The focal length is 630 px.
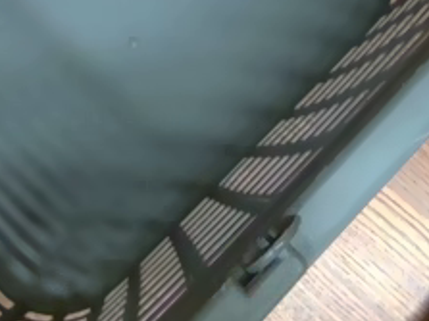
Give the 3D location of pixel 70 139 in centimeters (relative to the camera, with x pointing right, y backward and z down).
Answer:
(-9.9, -42.9, -1.5)

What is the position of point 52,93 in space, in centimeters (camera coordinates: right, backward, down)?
(-11.2, -43.0, -4.7)

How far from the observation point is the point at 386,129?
16.3 cm

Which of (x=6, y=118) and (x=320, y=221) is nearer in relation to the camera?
(x=320, y=221)

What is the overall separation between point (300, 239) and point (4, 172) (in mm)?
311

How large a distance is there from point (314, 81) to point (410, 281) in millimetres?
162

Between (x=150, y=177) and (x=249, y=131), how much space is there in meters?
0.07

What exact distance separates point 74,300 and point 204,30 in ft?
0.67

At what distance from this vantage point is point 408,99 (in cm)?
16.4

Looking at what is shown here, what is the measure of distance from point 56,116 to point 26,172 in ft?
0.14

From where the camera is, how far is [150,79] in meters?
0.43

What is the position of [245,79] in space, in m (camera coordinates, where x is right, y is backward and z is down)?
(0.021, -0.436, -0.057)

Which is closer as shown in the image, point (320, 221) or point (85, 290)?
point (320, 221)

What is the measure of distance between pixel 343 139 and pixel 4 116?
31.5 centimetres

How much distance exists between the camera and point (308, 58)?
0.44 metres

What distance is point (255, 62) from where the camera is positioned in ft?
1.44

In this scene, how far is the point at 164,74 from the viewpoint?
0.43 meters

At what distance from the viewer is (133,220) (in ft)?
1.40

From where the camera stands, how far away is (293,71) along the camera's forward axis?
1.433 feet

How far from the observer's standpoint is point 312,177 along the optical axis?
0.544 ft
